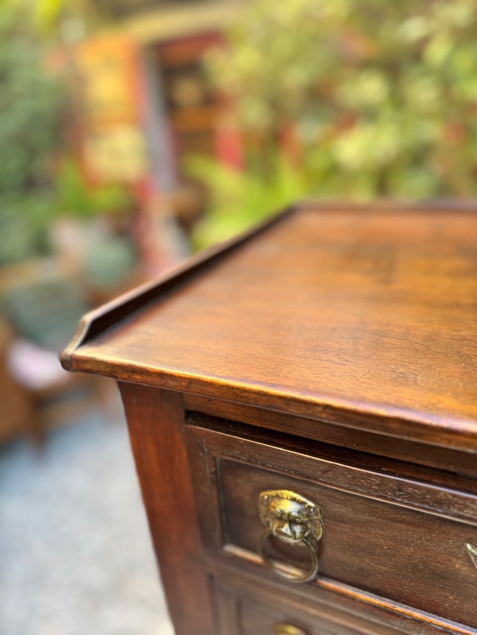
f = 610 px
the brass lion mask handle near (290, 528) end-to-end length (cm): 7.2
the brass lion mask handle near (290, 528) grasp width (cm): 4.8
